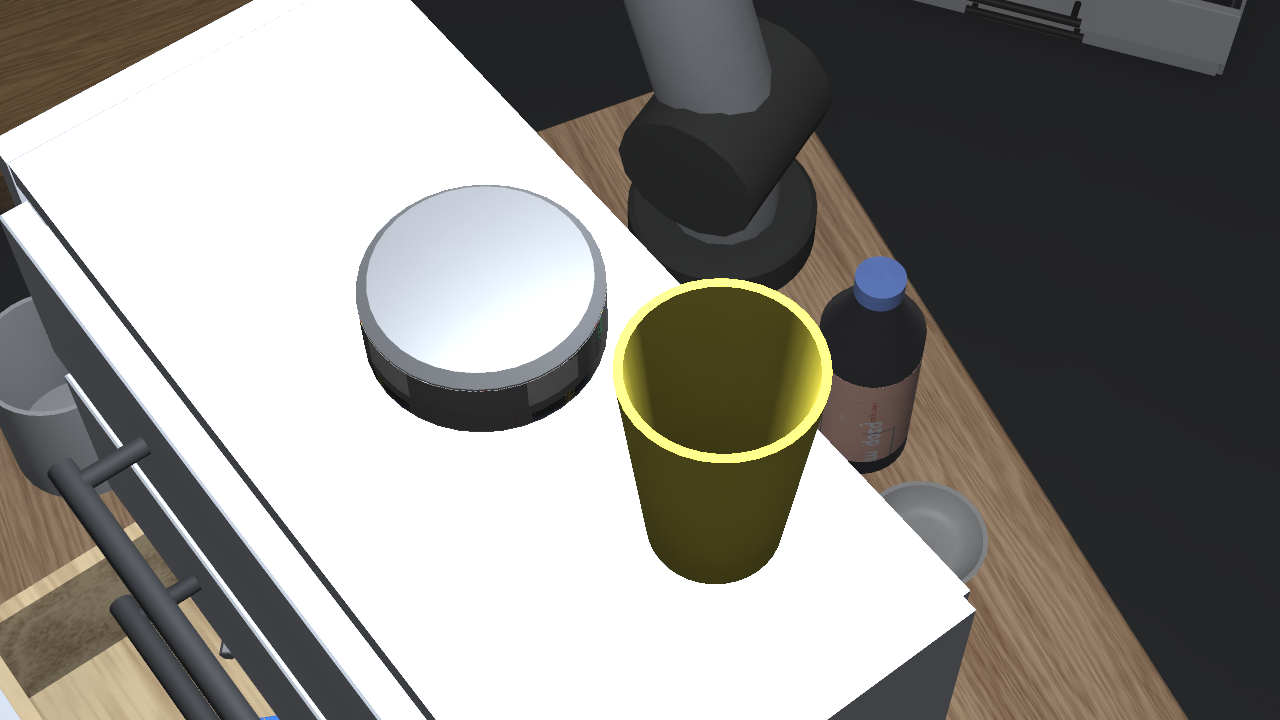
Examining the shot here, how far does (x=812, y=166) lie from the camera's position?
1519mm

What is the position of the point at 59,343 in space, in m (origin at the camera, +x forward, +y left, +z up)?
(0.863, 0.229, 0.007)

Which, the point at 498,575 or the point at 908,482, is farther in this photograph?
the point at 908,482

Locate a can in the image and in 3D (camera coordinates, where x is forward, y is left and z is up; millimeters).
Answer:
[483,307], at (729, 52, 18)

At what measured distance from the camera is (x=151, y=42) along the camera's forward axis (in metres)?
2.21

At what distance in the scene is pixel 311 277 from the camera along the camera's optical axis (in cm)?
77.9

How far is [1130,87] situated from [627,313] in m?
2.12

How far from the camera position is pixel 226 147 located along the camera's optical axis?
0.81 metres

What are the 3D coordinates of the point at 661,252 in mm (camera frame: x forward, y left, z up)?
(1436, -14, 71)

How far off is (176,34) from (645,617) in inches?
64.21

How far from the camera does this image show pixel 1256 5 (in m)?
2.84

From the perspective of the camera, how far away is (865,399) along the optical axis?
1.31m

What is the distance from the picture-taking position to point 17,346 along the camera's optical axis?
1.36m

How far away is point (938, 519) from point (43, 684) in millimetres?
570

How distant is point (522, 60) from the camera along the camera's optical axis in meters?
2.79

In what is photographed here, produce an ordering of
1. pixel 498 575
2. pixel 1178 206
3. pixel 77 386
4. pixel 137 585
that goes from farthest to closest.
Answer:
pixel 1178 206 → pixel 77 386 → pixel 137 585 → pixel 498 575

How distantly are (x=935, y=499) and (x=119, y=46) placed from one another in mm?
1171

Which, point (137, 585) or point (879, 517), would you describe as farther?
point (137, 585)
